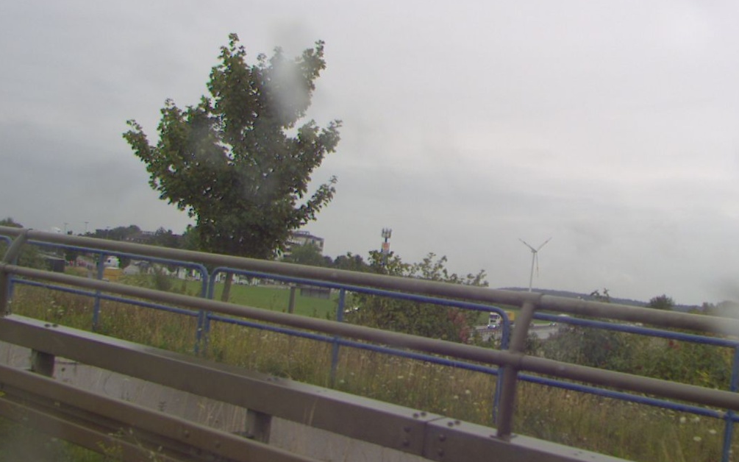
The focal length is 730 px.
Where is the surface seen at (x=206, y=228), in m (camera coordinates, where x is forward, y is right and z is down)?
(15.81, -3.35, -0.03)

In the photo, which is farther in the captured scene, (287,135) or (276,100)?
(287,135)

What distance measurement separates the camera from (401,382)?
809 cm

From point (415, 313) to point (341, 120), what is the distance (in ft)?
19.5

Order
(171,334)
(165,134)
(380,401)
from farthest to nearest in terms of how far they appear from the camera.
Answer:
1. (165,134)
2. (171,334)
3. (380,401)

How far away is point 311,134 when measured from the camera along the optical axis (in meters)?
17.5

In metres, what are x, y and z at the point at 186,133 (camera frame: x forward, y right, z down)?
(16.57, -3.88, -1.97)

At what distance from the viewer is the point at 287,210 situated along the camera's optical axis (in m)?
16.2

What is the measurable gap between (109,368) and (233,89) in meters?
12.1

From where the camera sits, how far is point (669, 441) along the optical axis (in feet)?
19.4

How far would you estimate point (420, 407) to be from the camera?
7072 mm

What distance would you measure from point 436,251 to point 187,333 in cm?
418

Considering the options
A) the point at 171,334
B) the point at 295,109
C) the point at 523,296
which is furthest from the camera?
the point at 295,109

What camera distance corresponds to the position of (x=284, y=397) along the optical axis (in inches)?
310

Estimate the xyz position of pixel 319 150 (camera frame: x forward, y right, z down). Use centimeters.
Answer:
(1644, -106, -168)

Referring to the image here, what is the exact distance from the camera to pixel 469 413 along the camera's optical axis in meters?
6.85

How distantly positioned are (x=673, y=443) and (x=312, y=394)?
146 inches

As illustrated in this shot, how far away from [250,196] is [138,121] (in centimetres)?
311

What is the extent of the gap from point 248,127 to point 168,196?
7.11ft

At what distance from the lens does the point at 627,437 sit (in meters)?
6.31

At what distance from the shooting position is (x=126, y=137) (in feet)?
54.7
